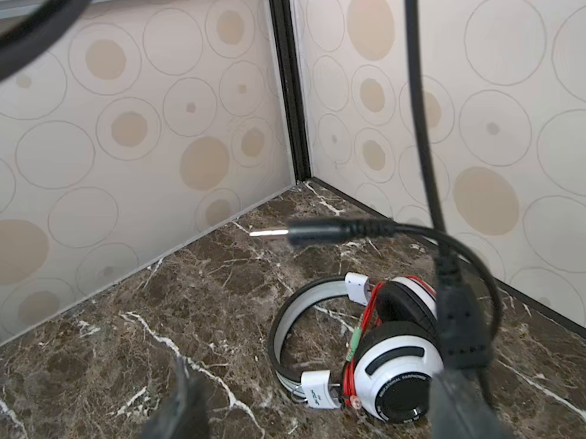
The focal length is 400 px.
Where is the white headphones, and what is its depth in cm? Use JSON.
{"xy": [391, 365], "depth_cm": 40.0}
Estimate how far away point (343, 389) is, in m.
0.426
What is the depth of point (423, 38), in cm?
58.2
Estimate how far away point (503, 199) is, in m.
0.575
